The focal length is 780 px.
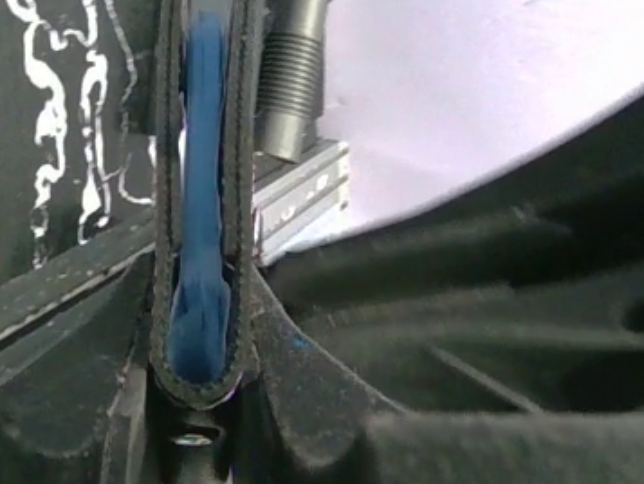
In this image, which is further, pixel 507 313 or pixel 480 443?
pixel 507 313

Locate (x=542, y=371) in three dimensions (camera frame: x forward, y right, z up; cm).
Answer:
(18.5, 4.8, -2.8)

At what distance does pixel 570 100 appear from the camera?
684 millimetres

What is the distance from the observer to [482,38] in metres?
0.694

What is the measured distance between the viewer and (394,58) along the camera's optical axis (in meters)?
0.731

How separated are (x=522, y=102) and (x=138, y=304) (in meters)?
0.633

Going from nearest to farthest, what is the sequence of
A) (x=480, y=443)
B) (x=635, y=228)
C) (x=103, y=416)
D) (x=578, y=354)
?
(x=480, y=443) < (x=103, y=416) < (x=578, y=354) < (x=635, y=228)

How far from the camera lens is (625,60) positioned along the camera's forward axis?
0.657 meters

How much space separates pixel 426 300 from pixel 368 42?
562 mm

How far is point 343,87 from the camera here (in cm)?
76.2

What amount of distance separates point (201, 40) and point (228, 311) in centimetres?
4.1

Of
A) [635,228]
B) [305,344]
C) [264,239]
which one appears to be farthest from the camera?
[264,239]

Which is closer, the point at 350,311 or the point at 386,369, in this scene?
the point at 386,369

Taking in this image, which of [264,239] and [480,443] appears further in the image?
[264,239]

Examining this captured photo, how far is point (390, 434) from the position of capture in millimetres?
36

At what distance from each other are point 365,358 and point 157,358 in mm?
95

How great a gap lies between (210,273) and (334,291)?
0.111 metres

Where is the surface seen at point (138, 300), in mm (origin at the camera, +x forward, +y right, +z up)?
(115, -28, -9)

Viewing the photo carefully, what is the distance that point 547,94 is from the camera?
69.0 cm

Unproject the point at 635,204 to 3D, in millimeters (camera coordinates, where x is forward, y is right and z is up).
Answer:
(200, 75, 9)

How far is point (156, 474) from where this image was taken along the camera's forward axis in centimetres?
11.0

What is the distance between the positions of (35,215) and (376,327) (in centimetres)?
28.1

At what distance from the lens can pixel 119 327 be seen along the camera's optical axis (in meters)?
0.103
